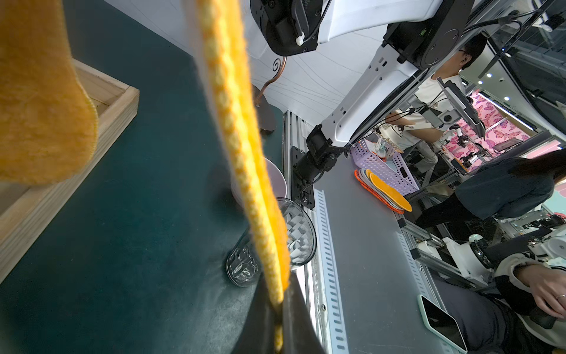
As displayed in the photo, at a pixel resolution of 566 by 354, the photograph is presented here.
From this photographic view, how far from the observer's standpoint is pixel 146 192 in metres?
0.307

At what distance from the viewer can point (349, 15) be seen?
22.2 centimetres

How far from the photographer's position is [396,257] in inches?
23.66

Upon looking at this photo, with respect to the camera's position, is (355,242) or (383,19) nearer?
(383,19)

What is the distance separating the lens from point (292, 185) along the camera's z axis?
1.674ft

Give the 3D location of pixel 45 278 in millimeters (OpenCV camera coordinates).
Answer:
(-242, 104, 204)

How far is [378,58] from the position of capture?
14.78 inches

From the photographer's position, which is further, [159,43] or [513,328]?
[513,328]

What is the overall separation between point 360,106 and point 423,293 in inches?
21.37

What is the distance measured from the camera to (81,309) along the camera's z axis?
8.10 inches

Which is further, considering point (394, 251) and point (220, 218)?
point (394, 251)

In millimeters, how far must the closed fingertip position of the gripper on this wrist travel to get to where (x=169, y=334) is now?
229

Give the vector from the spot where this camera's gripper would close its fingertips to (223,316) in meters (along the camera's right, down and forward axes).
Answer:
(-0.077, 0.137, 0.178)

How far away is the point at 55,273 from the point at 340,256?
1.526 ft

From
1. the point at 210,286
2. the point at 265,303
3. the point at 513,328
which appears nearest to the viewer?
the point at 265,303

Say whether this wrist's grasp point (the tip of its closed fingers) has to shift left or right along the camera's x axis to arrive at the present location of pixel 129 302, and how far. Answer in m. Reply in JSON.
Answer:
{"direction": "left", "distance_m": 0.174}

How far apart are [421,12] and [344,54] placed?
392 millimetres

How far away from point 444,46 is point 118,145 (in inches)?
21.85

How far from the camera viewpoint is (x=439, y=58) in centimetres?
34.2

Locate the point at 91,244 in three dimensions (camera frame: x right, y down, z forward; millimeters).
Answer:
(-227, 83, 239)

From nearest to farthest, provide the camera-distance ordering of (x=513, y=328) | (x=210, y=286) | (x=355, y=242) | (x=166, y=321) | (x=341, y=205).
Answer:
(x=166, y=321) < (x=210, y=286) < (x=355, y=242) < (x=341, y=205) < (x=513, y=328)

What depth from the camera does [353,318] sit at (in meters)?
0.387

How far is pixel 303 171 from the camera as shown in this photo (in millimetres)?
533

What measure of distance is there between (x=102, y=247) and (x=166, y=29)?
58.9 centimetres

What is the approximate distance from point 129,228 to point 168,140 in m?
0.170

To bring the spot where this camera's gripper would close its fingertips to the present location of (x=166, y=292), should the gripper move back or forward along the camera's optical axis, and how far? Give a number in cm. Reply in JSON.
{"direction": "forward", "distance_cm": 15.8}

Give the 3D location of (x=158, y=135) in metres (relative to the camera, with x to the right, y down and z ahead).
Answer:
(-0.231, -0.063, 0.375)
